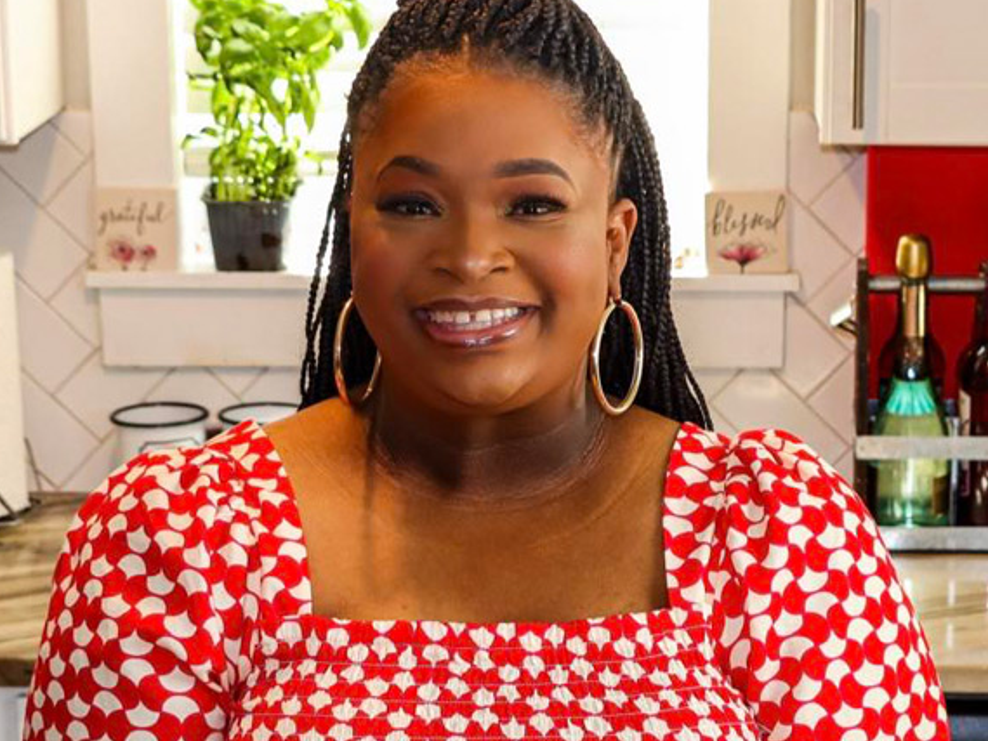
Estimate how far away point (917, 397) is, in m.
2.576
